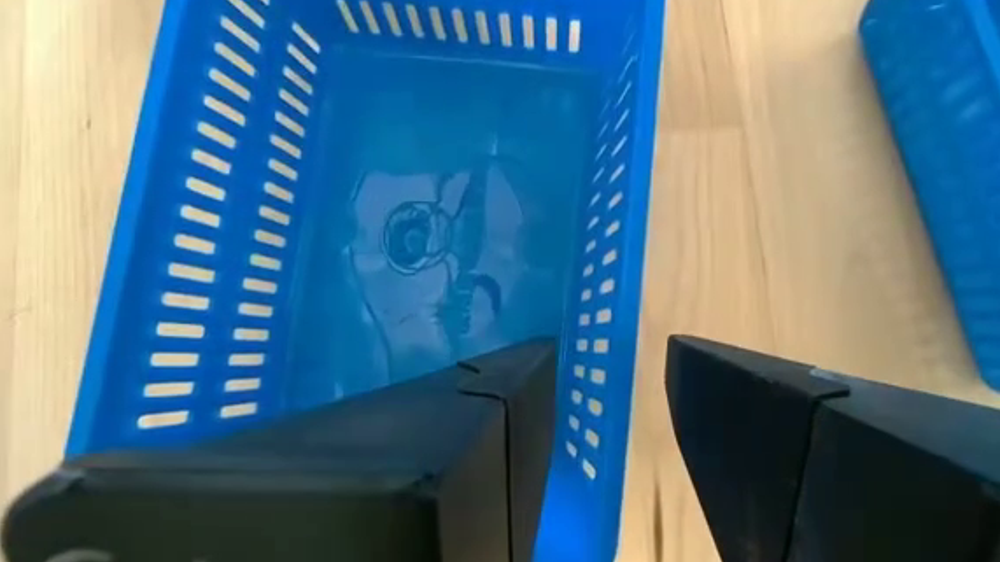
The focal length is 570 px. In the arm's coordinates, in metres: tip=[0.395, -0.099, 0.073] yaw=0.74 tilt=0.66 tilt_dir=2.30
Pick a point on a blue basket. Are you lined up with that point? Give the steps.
Blue basket: pixel (401, 98)
Going straight down, the gripper lands at: (606, 373)
Offset right in the picture ≈ -0.060 m
Offset up in the picture ≈ 0.094 m
Picture right, in the arm's axes = (cos(yaw), sin(yaw)) = (cos(0.74), sin(0.74)) = (0.738, 0.674)
Picture up, in the arm's axes = (-sin(yaw), cos(yaw)) = (-0.674, 0.738)
Move = offset right × picture right + offset up × picture up = -0.060 × (0.738, 0.674) + 0.094 × (-0.674, 0.738) = (-0.108, 0.029) m
Goal = tip + move = (0.395, -0.099) + (-0.108, 0.029) = (0.287, -0.070) m
Length of the move = √((-0.108)² + 0.029²) = 0.112 m
Lined up (within 0.02 m)? 0.112 ≥ 0.02, so no
